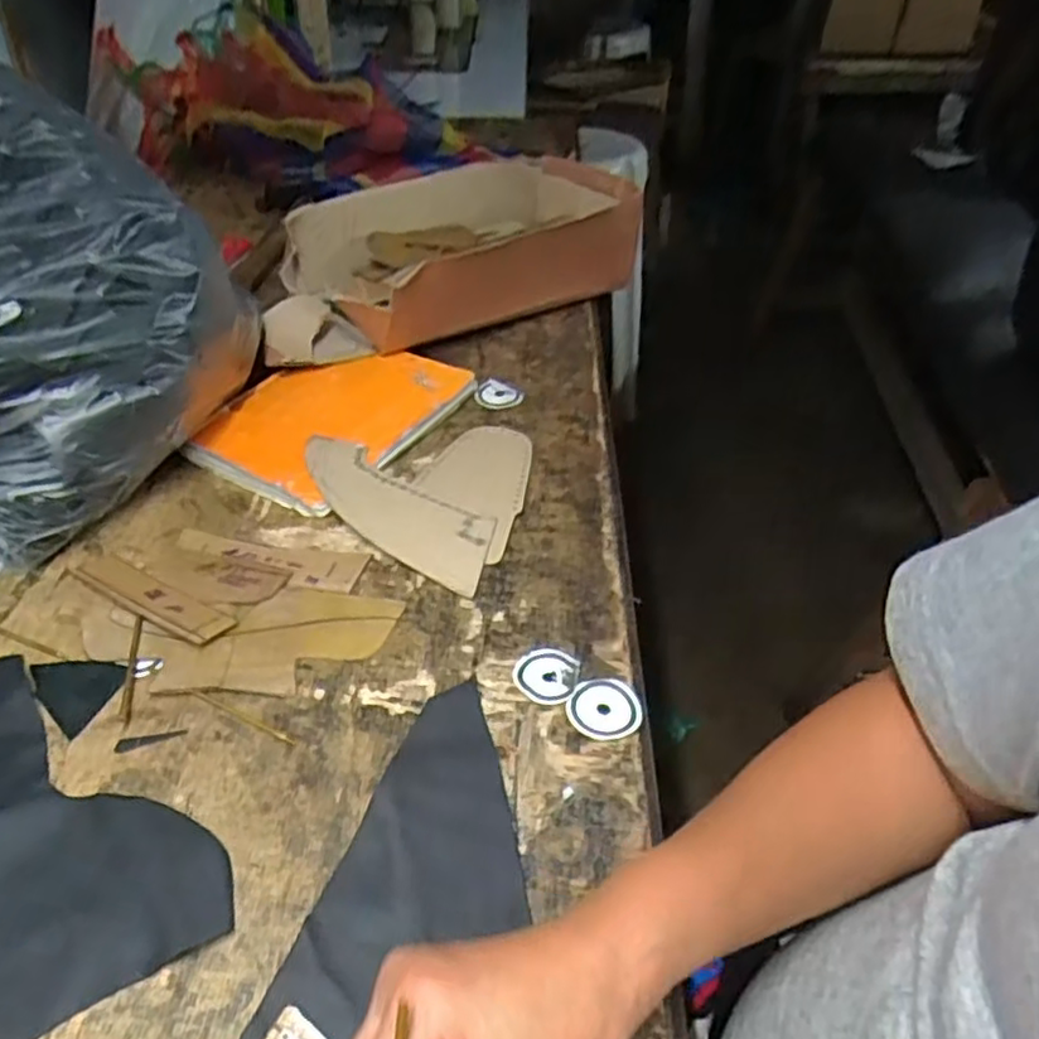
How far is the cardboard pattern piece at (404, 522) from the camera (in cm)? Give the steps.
Edges: (305, 459), (532, 459)
True span ≈ 15.7 cm
Span in pixels = 532 - 305 = 227 px
Focal length ≈ 790 px
Depth = focal length * true span / span in pixels = 790 * 15.7 / 227 = 54.6 cm
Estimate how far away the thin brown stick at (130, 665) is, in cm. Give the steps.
Edges: (138, 615), (123, 727)
True span ≈ 6.5 cm
Span in pixels = sqrt((138 - 123)^2 + (727 - 615)^2) = 113 px
Depth = focal length * true span / span in pixels = 790 * 6.5 / 113 = 45.4 cm
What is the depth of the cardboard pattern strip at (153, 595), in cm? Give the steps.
Edges: (81, 561), (222, 635)
True span ≈ 9.8 cm
Span in pixels = sqrt((222 - 81)^2 + (635 - 561)^2) = 159 px
Depth = focal length * true span / span in pixels = 790 * 9.8 / 159 = 48.7 cm
